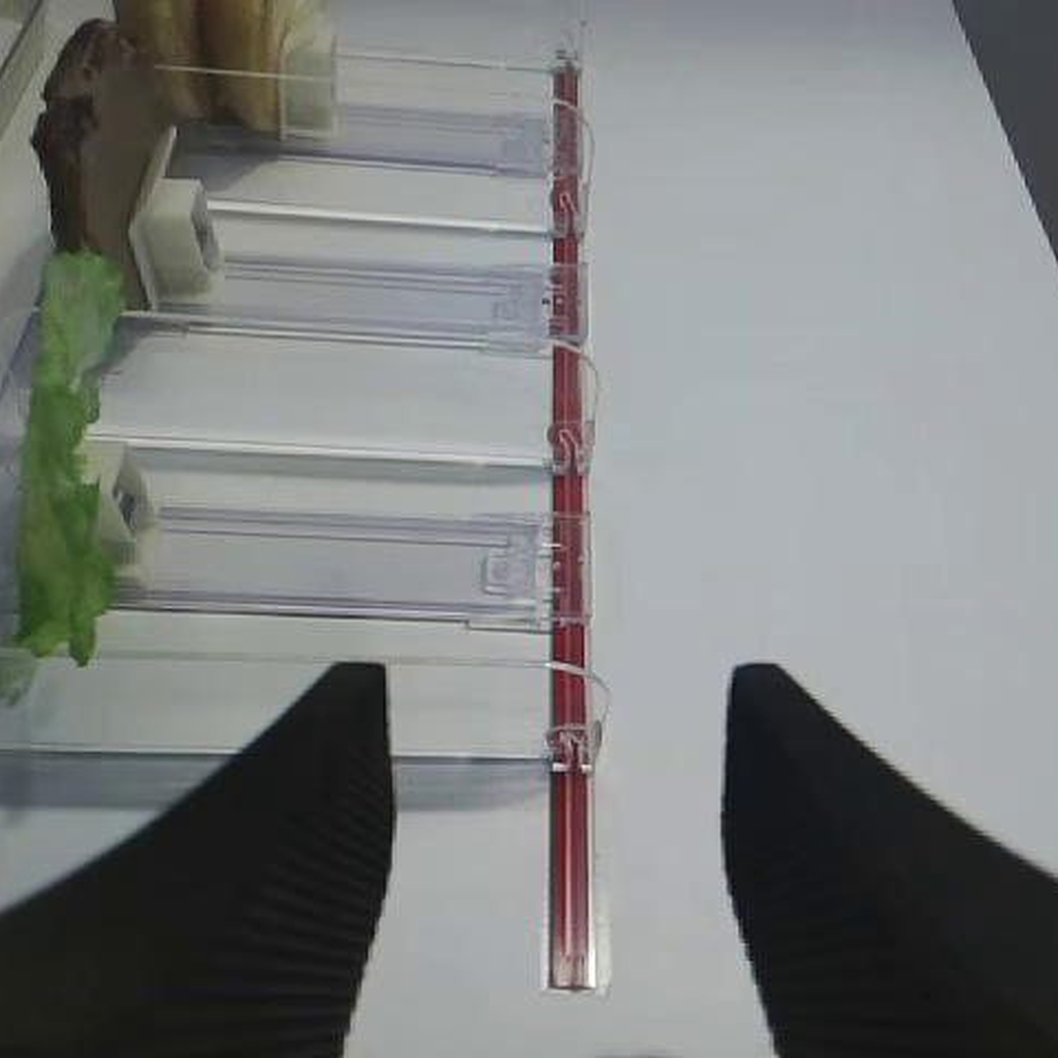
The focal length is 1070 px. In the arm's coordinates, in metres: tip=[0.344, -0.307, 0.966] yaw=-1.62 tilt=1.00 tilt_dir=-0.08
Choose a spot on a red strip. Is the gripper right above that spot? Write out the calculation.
Red strip: pixel (571, 860)
Going straight down, the gripper lands at: (523, 1010)
Offset right in the picture ≈ 0.011 m
Offset up in the picture ≈ 0.036 m
Picture right, in the arm's axes = (cos(yaw), sin(yaw)) = (cos(-1.62), sin(-1.62)) = (-0.049, -0.999)
Picture up, in the arm's axes = (-sin(yaw), cos(yaw)) = (0.999, -0.049)
Move = offset right · picture right + offset up · picture up = 0.011 · (-0.049, -0.999) + 0.036 · (0.999, -0.049) = (0.035, -0.013) m
Target = tip + move = (0.344, -0.307) + (0.035, -0.013) = (0.379, -0.320) m
Length of the move = √(0.035² + (-0.013)²) = 0.037 m
Lined up (within 0.02 m)? 0.037 ≥ 0.02, so no
